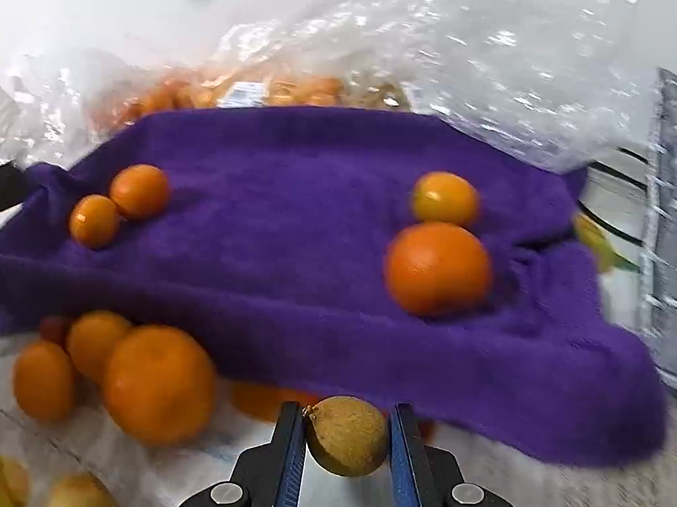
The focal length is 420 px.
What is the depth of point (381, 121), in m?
0.274
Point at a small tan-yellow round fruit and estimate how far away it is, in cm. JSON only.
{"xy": [347, 436], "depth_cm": 10.6}
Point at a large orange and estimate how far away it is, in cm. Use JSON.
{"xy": [438, 269], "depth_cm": 15.2}
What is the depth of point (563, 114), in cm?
23.6
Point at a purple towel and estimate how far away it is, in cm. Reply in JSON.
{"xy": [286, 257], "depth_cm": 20.8}
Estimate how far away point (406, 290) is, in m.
0.159
